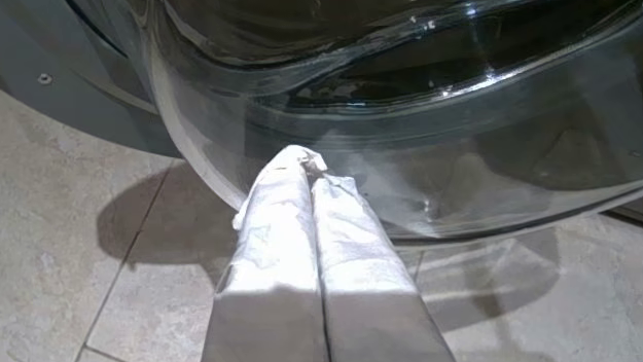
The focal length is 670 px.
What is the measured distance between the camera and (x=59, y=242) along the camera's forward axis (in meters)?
0.793

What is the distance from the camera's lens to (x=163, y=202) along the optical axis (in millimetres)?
833

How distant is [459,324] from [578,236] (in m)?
0.199

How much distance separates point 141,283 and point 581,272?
0.537 metres

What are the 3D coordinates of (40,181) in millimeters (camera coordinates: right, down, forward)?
(-360, 0, 826)

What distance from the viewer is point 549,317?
32.30 inches

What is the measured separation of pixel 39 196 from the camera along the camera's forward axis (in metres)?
0.817

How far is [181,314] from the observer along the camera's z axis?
77.2 centimetres

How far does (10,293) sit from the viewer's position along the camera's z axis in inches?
29.83

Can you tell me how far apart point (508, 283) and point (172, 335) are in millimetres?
410

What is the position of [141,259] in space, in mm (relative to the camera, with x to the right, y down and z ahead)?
(-220, 96, 796)

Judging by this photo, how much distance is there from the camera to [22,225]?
0.797 metres

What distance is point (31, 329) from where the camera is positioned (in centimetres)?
74.2

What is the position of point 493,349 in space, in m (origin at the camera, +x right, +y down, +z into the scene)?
(0.199, 0.197, 0.796)

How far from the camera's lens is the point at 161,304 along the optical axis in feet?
2.539
